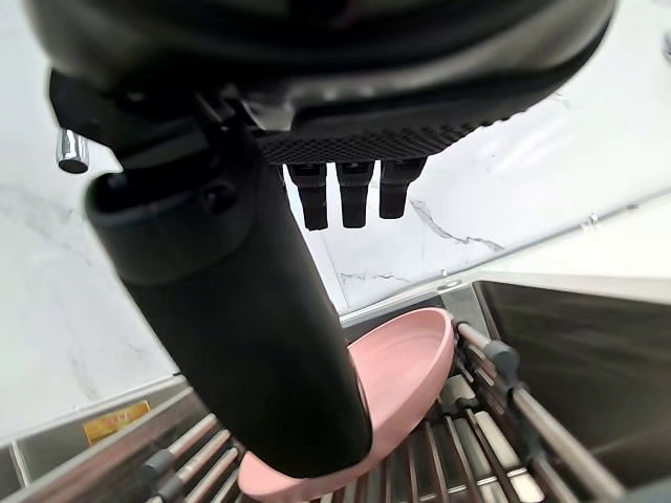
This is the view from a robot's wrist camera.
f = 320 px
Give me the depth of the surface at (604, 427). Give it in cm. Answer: I'd estimate 15.7 cm.
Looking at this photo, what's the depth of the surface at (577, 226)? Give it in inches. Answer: Maybe 17.2 in.
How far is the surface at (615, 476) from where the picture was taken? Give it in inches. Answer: 6.2 in, roughly.
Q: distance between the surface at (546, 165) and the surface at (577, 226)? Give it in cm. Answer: Somewhere around 9.6 cm.
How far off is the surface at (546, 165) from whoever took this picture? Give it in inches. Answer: 17.6 in, roughly.
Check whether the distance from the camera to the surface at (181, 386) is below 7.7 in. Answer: no
